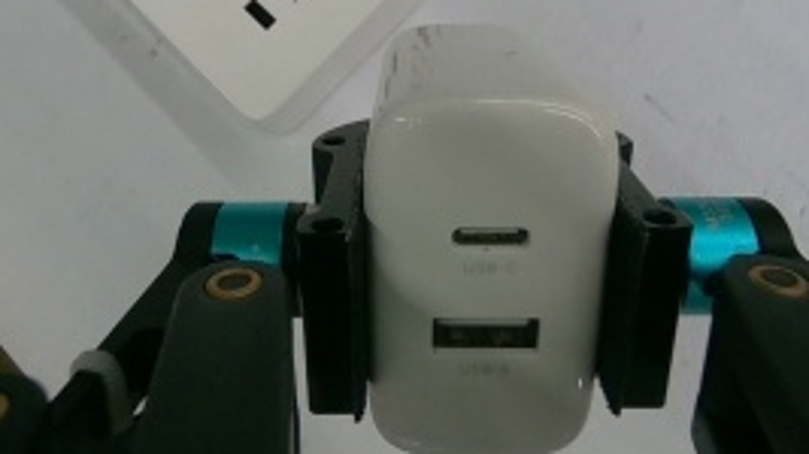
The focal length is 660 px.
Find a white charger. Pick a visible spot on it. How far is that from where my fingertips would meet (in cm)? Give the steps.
Where the fingertips would meet: at (448, 173), depth: about 11.2 cm
White charger: at (492, 158), depth: about 7.9 cm
Forward = object depth - fingertip depth = 7.9 - 11.2 = -3.3 cm
Right of the fingertips: about 0.3 cm
Down from the fingertips: about -0.4 cm
Straight-line distance = sqrt(forward^2 + right^2 + down^2) = sqrt((-3.3)^2 + 0.3^2 + (-0.4)^2) = 3.3 cm
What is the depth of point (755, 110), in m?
0.233
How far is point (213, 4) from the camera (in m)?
0.233
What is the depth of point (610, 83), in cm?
24.1
